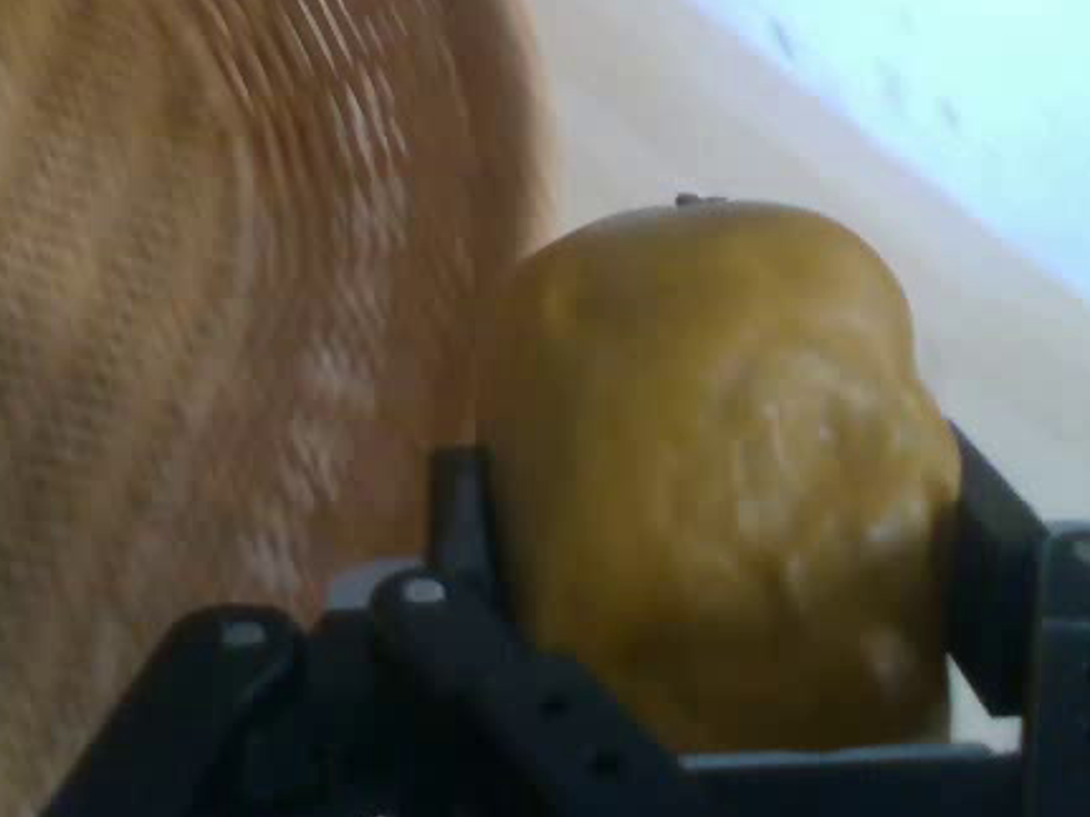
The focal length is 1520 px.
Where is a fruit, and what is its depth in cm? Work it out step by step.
Position in the image: (719, 461)
Edge pixels: (494, 475), (959, 475)
Size in pixels = 959 - 494 = 465 px
Physical size ≈ 4.8 cm
Distance = focal length × physical size / size in pixels = 1520 × 4.8 / 465 = 15.7 cm
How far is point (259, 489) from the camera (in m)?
0.338
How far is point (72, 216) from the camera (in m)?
0.343
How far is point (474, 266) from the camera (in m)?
0.322
